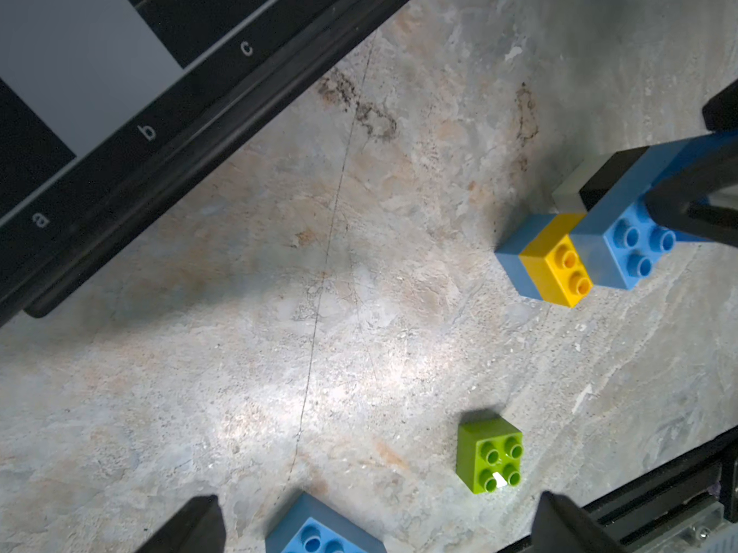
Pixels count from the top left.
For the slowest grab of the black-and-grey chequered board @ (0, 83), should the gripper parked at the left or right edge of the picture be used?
Right.
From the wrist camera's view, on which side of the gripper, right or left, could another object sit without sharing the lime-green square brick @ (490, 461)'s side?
Left.
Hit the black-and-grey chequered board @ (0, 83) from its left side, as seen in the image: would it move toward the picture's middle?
Yes.
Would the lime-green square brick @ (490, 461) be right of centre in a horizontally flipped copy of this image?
No.
